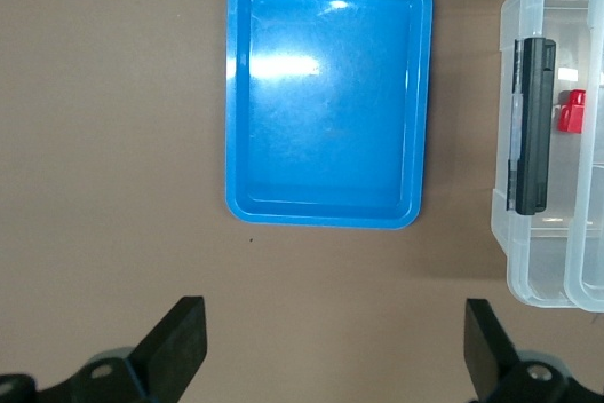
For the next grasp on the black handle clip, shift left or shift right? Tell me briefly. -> Hmm, right.
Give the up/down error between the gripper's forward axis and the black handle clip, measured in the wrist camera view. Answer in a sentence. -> Offset is 6.9 centimeters up.
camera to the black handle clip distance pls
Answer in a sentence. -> It's roughly 44.0 centimeters from the lens.
